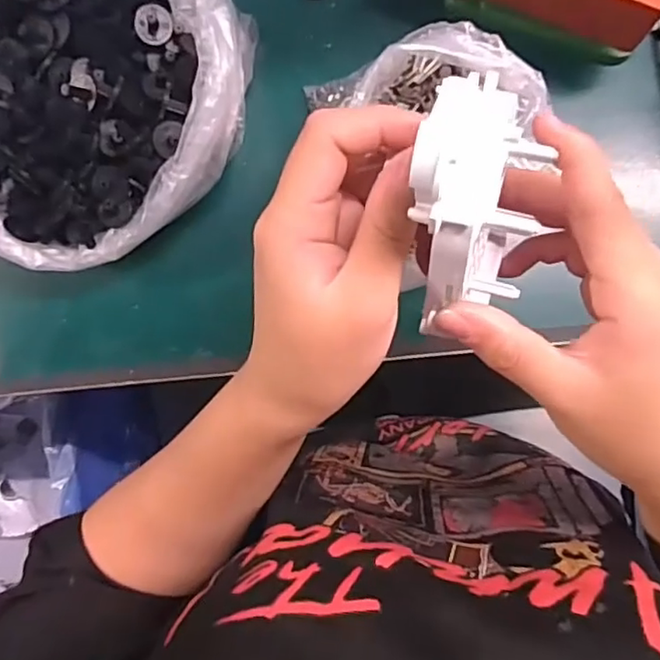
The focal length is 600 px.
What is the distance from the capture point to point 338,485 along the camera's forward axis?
1.087ft

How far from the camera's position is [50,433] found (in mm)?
530

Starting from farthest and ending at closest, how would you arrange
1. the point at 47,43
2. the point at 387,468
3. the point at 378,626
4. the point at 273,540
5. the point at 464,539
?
the point at 387,468, the point at 47,43, the point at 464,539, the point at 273,540, the point at 378,626

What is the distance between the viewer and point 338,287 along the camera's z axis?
0.20m

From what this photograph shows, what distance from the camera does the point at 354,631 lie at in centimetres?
20.5

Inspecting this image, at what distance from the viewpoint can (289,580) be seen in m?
0.22

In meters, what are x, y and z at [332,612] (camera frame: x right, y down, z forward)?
(0.001, 0.098, 0.209)

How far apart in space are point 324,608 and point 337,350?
0.09 metres

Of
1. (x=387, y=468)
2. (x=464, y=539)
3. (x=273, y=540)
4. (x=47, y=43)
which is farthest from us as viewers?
(x=387, y=468)

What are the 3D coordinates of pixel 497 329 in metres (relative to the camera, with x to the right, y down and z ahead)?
(0.058, 0.000, 0.209)

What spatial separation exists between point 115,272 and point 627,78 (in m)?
0.34

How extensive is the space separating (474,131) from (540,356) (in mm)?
80

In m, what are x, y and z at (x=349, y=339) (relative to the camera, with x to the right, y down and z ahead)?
(0.007, 0.003, 0.210)

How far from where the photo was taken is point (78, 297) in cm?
37.2

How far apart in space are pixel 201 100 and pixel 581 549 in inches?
11.10

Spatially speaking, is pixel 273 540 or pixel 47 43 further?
pixel 47 43

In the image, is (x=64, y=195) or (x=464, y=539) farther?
(x=64, y=195)

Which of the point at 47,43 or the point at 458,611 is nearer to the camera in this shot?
the point at 458,611

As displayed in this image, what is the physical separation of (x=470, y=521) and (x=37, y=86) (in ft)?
1.04

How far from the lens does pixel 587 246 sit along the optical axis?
0.21 meters

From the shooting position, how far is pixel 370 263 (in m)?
0.20

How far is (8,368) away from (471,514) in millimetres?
296

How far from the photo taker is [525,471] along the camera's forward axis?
35.4cm
